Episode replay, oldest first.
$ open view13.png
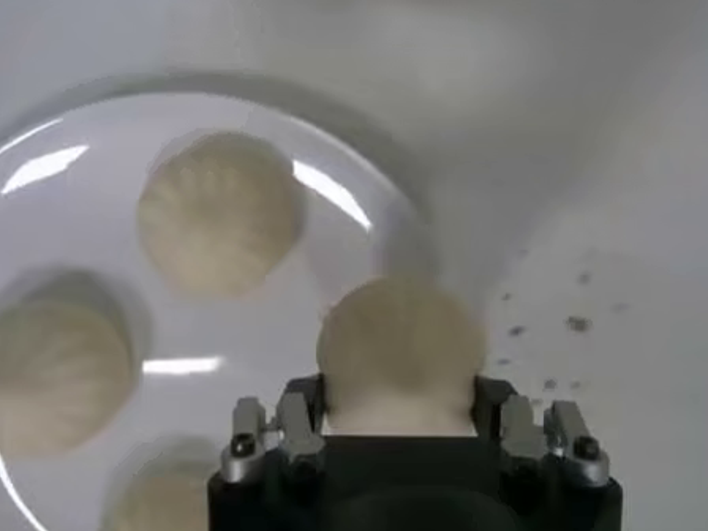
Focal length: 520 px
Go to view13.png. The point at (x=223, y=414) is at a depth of 14.0 inches.
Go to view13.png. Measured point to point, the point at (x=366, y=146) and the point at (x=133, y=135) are 6.2 inches apart.
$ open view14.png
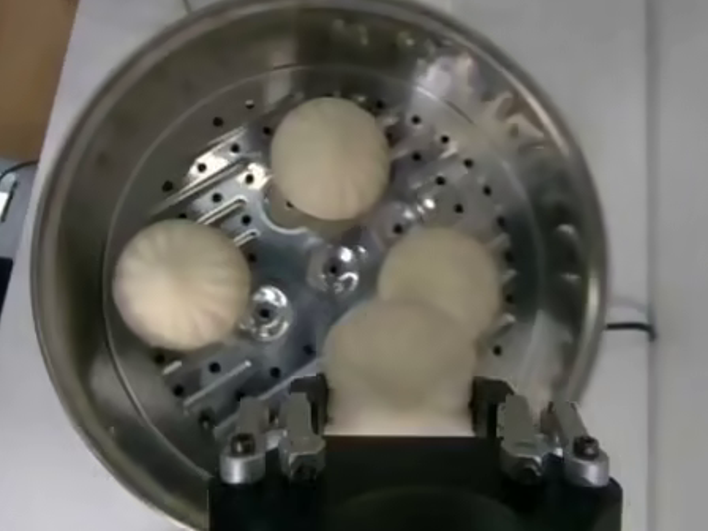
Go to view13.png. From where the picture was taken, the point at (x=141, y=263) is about 13.8 inches away.
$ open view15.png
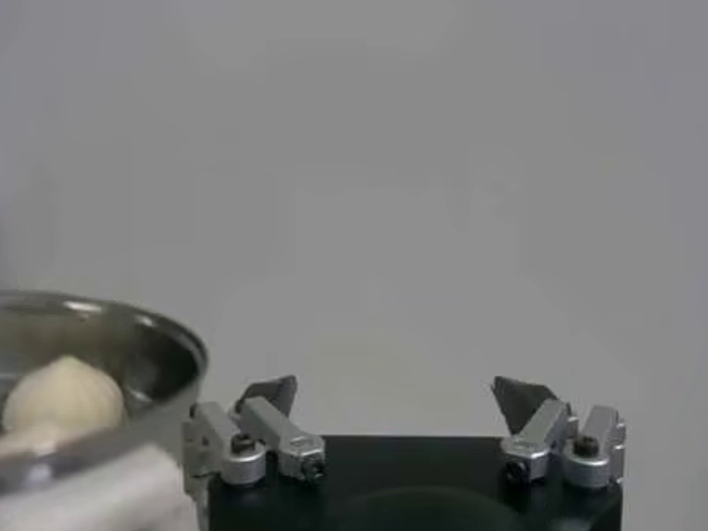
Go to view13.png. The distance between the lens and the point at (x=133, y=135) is 13.5 inches.
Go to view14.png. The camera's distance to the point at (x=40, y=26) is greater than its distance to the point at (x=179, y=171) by 36.3 inches.
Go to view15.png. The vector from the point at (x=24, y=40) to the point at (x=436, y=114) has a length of 29.4 inches.
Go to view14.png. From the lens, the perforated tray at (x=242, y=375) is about 12.8 inches away.
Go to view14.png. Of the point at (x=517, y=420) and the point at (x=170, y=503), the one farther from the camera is the point at (x=170, y=503).
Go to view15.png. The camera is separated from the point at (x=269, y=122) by 24.1 inches.
